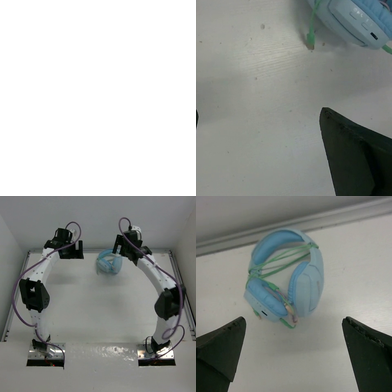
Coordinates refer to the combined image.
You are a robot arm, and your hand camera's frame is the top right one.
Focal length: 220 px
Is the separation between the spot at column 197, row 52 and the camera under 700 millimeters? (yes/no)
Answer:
Yes.
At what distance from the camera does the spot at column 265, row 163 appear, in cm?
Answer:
I'd estimate 36.9 centimeters.
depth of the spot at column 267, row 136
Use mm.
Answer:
Roughly 363 millimeters.
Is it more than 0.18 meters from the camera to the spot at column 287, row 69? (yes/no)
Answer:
Yes.
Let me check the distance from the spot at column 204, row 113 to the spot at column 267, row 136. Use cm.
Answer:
It's about 11.2 centimeters.
